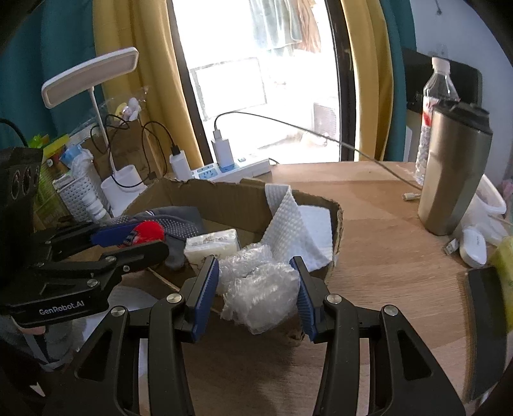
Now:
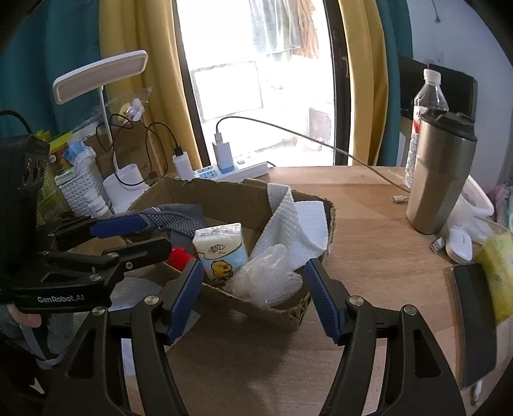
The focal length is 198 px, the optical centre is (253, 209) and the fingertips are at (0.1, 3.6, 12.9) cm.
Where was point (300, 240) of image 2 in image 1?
[303, 244]
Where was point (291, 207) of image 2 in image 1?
[293, 208]
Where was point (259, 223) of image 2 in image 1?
[258, 226]
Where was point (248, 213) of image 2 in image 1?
[247, 215]
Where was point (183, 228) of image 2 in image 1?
[177, 232]
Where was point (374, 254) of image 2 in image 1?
[383, 258]
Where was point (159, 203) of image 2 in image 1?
[154, 206]
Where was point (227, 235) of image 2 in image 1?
[221, 243]
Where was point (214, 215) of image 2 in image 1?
[212, 217]
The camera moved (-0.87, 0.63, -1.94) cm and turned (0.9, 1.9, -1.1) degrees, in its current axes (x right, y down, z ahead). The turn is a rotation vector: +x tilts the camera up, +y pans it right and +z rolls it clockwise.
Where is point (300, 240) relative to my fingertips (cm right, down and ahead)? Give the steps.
Match in image 1: (303, 244)
Lens distortion: small
Corrected for the turn = (303, 244) rotated by (-0.9, -1.9, 1.1) degrees = (296, 248)
Shift in y = 248 − 240 = 8 px, too small to triangulate
Estimated depth ≈ 15.4 cm
Right of the camera ≈ 3.8 cm
Down from the camera ≈ 2.5 cm
Offset = (right, down, depth) − fingertips = (3.8, 2.5, 15.4) − (0.1, 3.6, 12.9) = (3.7, -1.1, 2.5) cm
Would closing now pinch that exact spot? no
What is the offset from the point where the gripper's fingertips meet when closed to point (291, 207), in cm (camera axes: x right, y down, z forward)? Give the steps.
Match in image 1: (293, 208)
Lens distortion: small
Corrected for the turn = (293, 208) rotated by (-0.9, -1.9, 1.1) degrees = (286, 212)
Shift in x = 286 − 291 = -5 px, too small to triangulate
Estimated depth ≈ 17.3 cm
Right of the camera = (x − centre x) × depth / focal length = (291 − 253) × 17.3 / 198 = 3.3 cm
Down from the camera = (y − centre y) × depth / focal length = (207 − 209) × 17.3 / 198 = -0.2 cm
Offset = (right, down, depth) − fingertips = (3.3, -0.2, 17.3) − (0.1, 3.6, 12.9) = (3.2, -3.8, 4.4) cm
Would closing now pinch that exact spot? no
